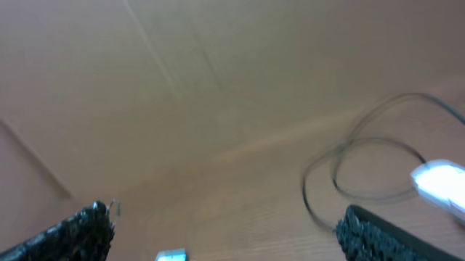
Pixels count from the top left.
the phone at (x=438, y=177) left-right relation to gripper:
right
the phone at (x=438, y=177) distance along gripper axis:
23 cm
